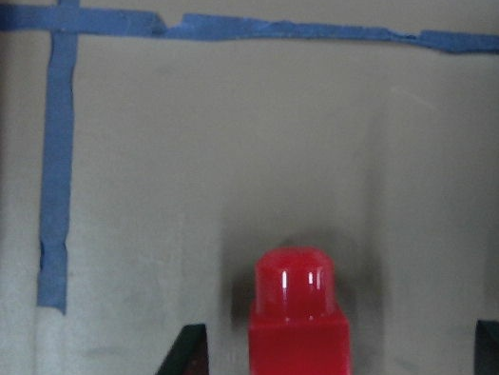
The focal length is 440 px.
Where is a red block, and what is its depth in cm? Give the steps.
Location: (298, 325)
Endpoints: (250, 324), (347, 324)
Span in the image = 347 − 250 = 97 px
Physical span ≈ 3.0 cm
Depth = focal length × physical span ÷ span in the image = 440 × 3.0 ÷ 97 = 13.6 cm
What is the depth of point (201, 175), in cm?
16.4
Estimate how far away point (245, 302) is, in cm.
16.5
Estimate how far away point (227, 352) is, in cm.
16.4
